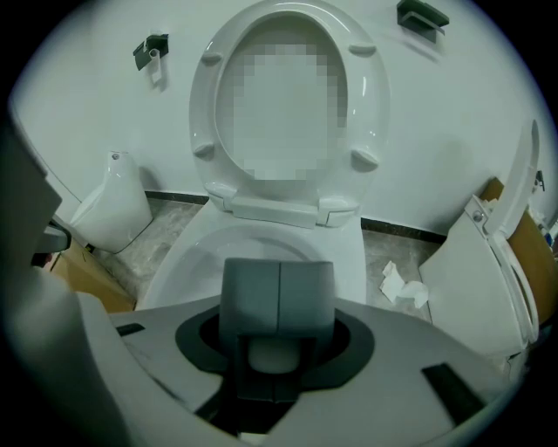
Depth to point [221, 186], please. (Unit: centimetres) A rough figure will do.
~26 cm
Between point [241, 216] and point [327, 199], which is further from where the shot was taken?
point [241, 216]
Is point [379, 288] more than 100 cm from where the picture was taken?
nope
which is nearer, point [204, 232] or point [356, 188]
point [356, 188]
Depth estimate for point [212, 216], please. (Unit: centimetres) A rough figure will do.
~28 cm
Estimate the distance that separates point [379, 288] and point [212, 216]. (Unit: centimetres) A rough figure will do.
~74 cm
Estimate, in the real 3D scene, the distance from point [221, 186] to point [356, 188]. (Unit: centimetres) A rough figure will do.
~26 cm
